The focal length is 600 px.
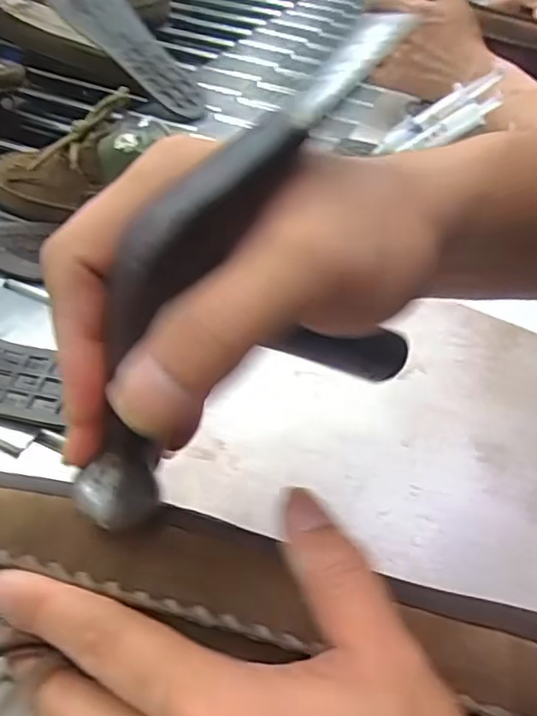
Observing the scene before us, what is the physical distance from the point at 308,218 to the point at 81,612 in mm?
136

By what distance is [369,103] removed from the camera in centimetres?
82.2

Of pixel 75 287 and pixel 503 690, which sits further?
pixel 503 690

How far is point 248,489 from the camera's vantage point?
1.062ft

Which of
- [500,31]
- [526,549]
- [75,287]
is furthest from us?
[500,31]

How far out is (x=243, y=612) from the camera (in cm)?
19.7

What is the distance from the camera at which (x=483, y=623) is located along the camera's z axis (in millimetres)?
210

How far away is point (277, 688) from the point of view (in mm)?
170

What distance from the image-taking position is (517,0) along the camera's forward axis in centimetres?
68.4

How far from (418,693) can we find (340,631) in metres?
0.026

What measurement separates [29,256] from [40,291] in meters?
0.046

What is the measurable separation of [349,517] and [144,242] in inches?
8.36

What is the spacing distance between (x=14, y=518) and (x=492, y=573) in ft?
0.745

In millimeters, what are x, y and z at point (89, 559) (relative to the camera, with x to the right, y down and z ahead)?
(-58, 65, 197)

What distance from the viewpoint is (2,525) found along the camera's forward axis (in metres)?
0.202

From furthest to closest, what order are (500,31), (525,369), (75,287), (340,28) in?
(340,28) → (500,31) → (525,369) → (75,287)

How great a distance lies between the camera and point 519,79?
1.837 ft

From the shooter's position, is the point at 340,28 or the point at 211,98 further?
the point at 340,28

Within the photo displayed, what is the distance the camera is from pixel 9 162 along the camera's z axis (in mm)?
552

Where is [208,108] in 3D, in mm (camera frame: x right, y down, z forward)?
(-78, -325, 770)

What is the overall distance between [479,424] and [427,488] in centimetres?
6.0

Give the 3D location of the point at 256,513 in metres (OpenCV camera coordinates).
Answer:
(-0.006, 0.081, 0.317)

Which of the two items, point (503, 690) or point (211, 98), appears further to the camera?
point (211, 98)
